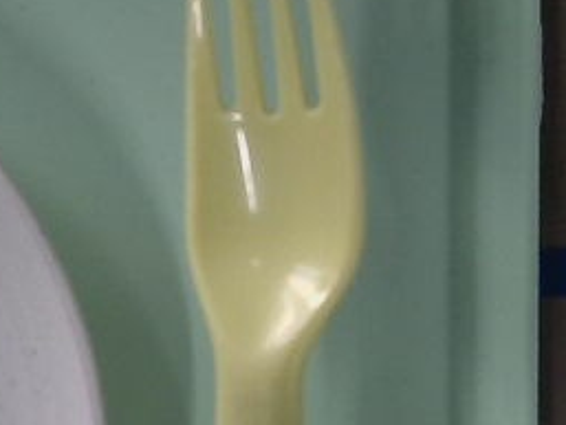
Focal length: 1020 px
| estimated 3D distance, the point at (56, 214) to the fork seen at (271, 210) | 6 centimeters |
| estimated 3D distance, the point at (512, 384) to the point at (531, 276) | 2 centimeters |
| estimated 3D distance, the point at (467, 139) to the point at (190, 315) | 7 centimeters |
| estimated 3D distance, the point at (474, 126) to the point at (120, 287) | 8 centimeters |
